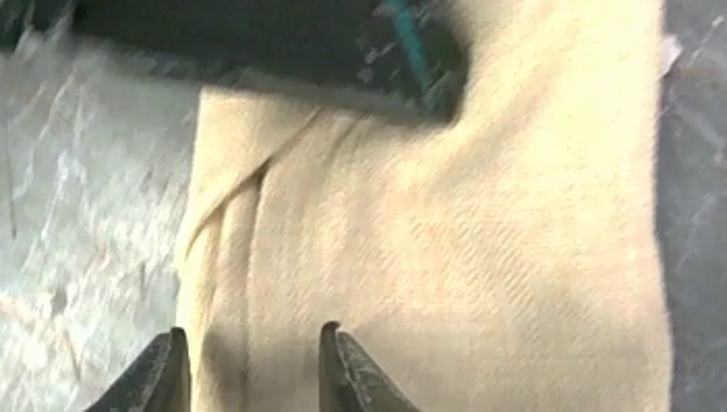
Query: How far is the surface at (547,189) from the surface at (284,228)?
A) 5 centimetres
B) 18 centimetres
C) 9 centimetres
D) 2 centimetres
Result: A) 5 centimetres
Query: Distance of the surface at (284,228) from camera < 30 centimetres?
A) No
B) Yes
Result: B) Yes
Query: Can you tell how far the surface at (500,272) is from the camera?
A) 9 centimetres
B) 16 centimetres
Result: B) 16 centimetres
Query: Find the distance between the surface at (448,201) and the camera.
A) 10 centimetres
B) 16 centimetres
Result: B) 16 centimetres
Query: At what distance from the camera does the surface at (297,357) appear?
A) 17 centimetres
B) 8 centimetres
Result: A) 17 centimetres
